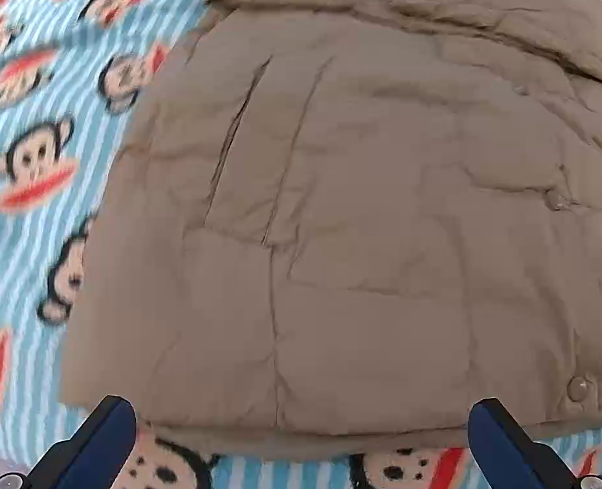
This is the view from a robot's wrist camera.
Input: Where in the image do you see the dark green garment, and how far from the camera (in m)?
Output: can't see any dark green garment
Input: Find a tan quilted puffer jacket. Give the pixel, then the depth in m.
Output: [426, 178], 0.226 m
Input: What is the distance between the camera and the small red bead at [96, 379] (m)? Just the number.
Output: no small red bead in this image
